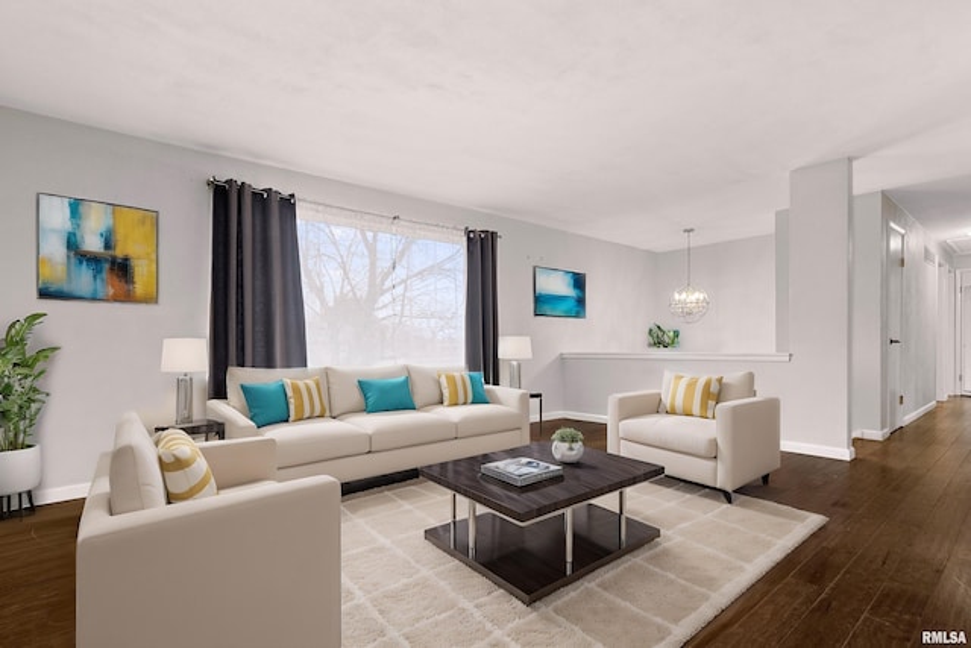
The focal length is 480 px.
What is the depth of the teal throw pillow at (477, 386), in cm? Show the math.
Endpoints: (476, 371), (480, 404)
True span ≈ 30.1 cm
Span in pixels = √((480 - 476)² + (404 - 371)²) = 33 px
Depth = focal length · true span / span in pixels = 480 · 30.1 / 33 = 437.8 cm
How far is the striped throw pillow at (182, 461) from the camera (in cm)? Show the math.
Endpoints: (176, 428), (192, 500)
True span ≈ 24.8 cm
Span in pixels = √((192 - 176)² + (500 - 428)²) = 74 px
Depth = focal length · true span / span in pixels = 480 · 24.8 / 74 = 160.9 cm
